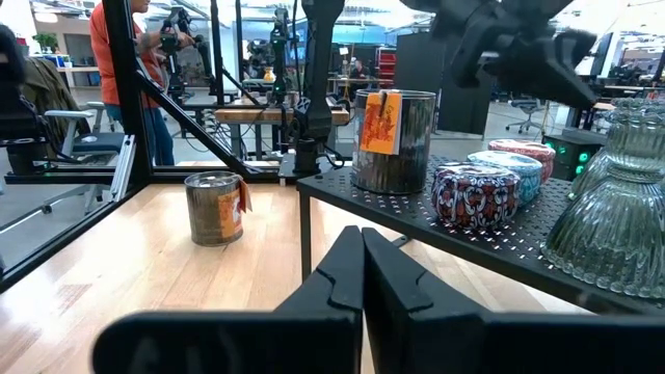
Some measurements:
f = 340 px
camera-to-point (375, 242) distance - 3.6 inches
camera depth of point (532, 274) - 8.5 inches
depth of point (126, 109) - 27.6 inches
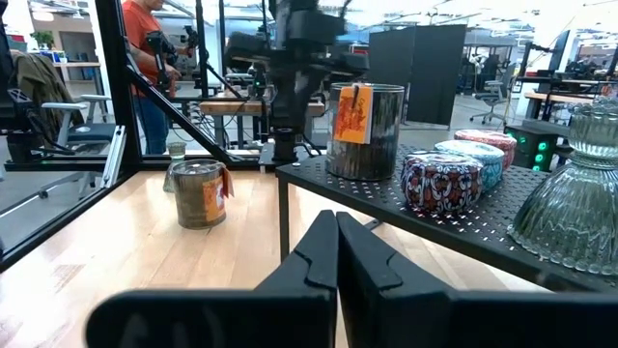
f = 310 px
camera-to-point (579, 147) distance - 8.4 inches
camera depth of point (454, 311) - 1.4 inches
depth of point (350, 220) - 3.8 inches
